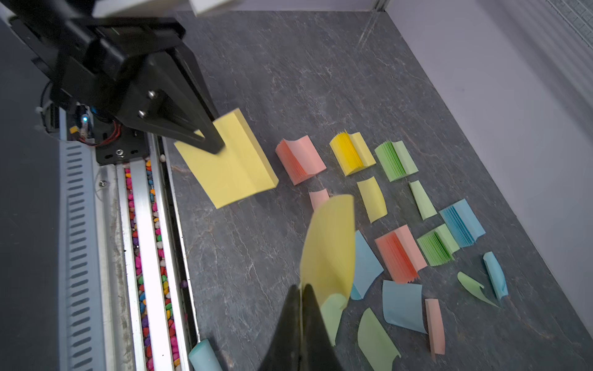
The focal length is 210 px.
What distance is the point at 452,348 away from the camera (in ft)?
1.19

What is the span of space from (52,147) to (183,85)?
0.34m

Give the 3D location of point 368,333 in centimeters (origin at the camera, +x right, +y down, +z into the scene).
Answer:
(11.5, 23.0, 33.6)

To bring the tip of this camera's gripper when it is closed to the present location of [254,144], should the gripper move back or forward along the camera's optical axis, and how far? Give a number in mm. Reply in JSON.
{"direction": "forward", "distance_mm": 77}

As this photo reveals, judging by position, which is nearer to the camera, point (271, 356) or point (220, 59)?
point (271, 356)

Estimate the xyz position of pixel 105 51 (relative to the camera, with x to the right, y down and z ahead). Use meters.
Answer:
(-0.119, -0.074, 0.128)

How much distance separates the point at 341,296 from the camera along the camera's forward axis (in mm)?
100

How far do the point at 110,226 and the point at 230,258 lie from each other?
0.18 m

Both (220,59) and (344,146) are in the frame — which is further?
(220,59)

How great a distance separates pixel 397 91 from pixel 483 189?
0.32m

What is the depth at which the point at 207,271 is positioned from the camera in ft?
1.03

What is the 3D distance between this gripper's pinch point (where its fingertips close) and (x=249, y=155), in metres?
0.11

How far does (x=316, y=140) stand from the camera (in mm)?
446

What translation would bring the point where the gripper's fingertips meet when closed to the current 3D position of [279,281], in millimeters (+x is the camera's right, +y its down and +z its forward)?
(-30, 100, 237)

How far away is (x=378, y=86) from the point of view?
55.3 cm

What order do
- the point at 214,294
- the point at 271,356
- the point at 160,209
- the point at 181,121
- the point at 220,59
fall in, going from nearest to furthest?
the point at 271,356 → the point at 181,121 → the point at 214,294 → the point at 160,209 → the point at 220,59

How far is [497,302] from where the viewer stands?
415mm

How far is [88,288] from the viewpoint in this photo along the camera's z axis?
276 millimetres

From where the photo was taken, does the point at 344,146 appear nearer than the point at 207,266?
No

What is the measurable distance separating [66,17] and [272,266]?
32.3cm

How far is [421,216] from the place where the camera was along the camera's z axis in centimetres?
44.1

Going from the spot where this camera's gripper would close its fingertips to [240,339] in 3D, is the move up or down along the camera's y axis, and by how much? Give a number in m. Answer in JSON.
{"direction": "down", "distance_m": 0.160}

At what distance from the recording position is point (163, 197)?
1.105 feet

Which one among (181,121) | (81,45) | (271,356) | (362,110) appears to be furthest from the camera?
(362,110)

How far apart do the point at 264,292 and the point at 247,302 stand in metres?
0.03

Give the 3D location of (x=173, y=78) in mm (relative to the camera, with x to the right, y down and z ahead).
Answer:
(-92, -70, 153)

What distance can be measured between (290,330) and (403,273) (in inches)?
13.76
